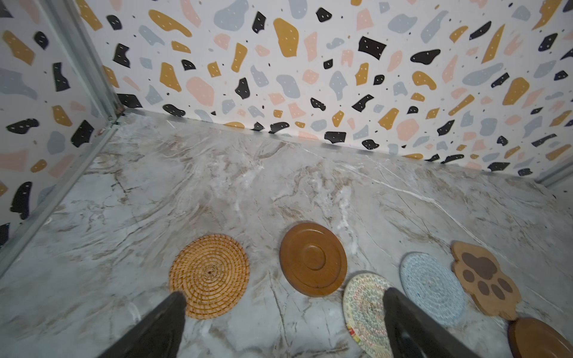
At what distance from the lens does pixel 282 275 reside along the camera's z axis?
1.001ft

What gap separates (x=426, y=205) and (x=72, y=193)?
2.185 feet

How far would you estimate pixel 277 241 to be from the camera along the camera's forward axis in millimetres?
334

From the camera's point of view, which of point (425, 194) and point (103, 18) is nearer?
point (103, 18)

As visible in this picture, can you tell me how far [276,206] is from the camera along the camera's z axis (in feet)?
1.219

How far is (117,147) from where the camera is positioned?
382mm

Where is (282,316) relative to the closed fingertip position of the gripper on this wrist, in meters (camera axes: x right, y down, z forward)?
(0.001, 0.112, 0.182)

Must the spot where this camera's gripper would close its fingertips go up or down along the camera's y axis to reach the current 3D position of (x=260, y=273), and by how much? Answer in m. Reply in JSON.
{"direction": "down", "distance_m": 0.067}

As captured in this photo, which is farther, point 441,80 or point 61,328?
point 441,80

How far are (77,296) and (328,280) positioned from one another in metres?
0.328

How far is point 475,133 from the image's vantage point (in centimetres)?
51.1

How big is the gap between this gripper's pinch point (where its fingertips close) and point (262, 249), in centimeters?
23.3

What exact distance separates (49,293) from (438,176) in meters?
0.751

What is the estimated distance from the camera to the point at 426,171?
51.7cm

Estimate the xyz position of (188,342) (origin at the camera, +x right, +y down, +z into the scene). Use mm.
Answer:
(-113, 173, 242)

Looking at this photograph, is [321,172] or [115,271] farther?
[321,172]

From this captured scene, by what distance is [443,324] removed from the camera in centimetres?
30.7

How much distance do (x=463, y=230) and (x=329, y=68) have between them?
0.422 meters

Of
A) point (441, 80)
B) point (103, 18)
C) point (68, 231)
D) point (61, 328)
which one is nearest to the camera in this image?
point (61, 328)

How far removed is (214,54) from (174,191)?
25.4cm

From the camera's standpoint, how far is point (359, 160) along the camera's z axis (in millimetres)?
491

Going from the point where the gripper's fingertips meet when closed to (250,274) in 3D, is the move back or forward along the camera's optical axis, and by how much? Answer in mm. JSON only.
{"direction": "forward", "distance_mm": 205}

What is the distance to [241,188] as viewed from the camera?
381mm

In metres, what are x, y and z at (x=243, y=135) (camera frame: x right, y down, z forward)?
(-0.092, -0.116, 0.465)

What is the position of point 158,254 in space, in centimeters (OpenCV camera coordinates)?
(-17.9, 8.8, 29.0)

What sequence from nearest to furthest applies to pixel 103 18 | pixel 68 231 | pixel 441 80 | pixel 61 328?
1. pixel 61 328
2. pixel 68 231
3. pixel 103 18
4. pixel 441 80

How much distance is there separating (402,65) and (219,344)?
1.767ft
